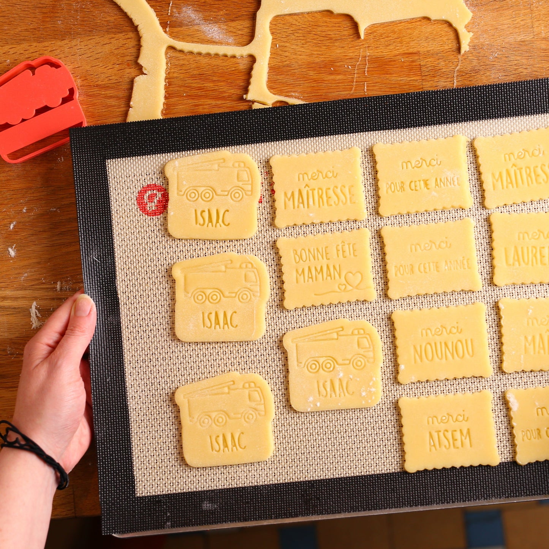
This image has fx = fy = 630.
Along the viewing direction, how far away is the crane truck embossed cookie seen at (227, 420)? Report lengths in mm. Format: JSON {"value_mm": 461}
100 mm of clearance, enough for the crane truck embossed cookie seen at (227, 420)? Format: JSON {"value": true}
